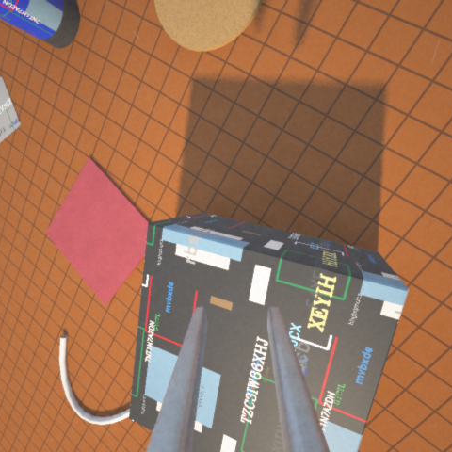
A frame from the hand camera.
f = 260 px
**Question:** right of the claw: the tile at (100, 232)? (yes/no)
**Answer:** No.

**Question:** For the fingers to point straight at the spot at pixel (130, 176), how much horizontal and vertical travel is needed? Report lengths in centimeters. Use a full sentence.
**Answer:** For a straight-on approach to the spot at pixel (130, 176), shift the end effector 9.4 centimeters left and 1.0 centimeters up.

**Question:** how far left or right do the fingers have to go to be in line with the spot at pixel (12, 192)
Report lengths in centimeters. Use a full sentence.
**Answer:** The lateral shift required before the jaws line up with the spot at pixel (12, 192) is 24.6 centimeters left.

**Question:** the 3d offset from hand to the spot at pixel (74, 324) in hand frame
Report lengths in centimeters. Use a full sentence.
**Answer:** Measured from the fingertips in the gripper frame, the spot at pixel (74, 324) lies 17.4 centimeters left, 14.6 centimeters down and 12.9 centimeters forward.

**Question:** how far till the fingertips are even with the box at (237, 290)
Report lengths in centimeters. Use a full sentence.
**Answer:** The approach depth from the fingertips to the box at (237, 290) is about 3.1 centimeters.

